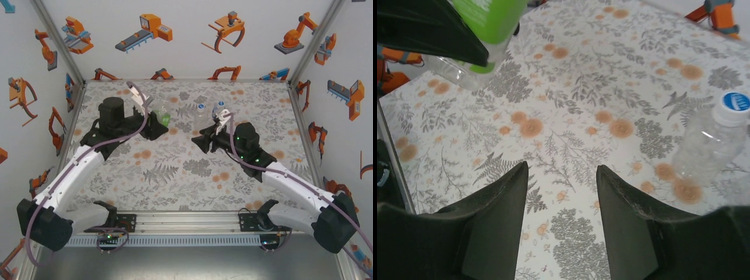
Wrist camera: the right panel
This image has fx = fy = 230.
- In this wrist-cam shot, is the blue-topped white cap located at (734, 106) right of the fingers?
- yes
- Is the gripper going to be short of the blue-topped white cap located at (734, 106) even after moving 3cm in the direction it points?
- yes
